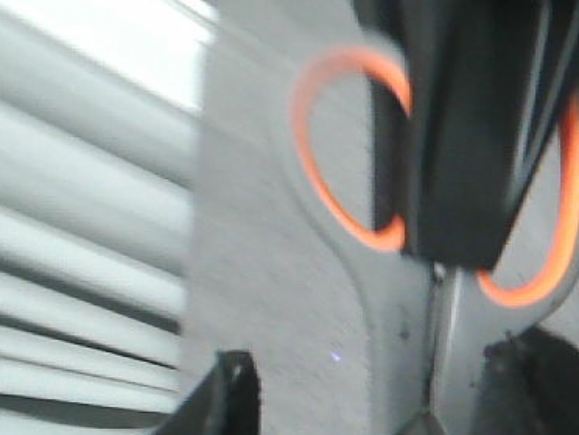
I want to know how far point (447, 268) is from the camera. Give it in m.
0.176
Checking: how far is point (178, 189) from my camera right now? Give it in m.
0.911
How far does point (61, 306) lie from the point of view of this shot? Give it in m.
0.750
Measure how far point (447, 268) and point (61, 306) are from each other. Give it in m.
0.629
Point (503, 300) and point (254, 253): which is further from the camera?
point (254, 253)
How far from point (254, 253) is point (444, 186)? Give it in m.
0.578
